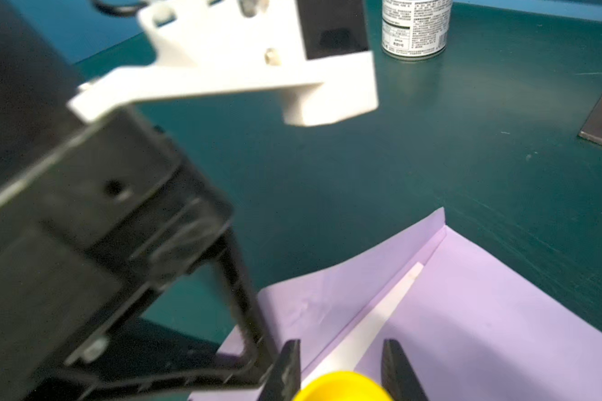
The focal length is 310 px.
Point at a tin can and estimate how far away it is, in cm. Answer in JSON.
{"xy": [417, 17], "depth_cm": 32.2}
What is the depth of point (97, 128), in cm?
6.1
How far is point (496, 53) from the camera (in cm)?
35.0
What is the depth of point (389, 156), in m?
0.252
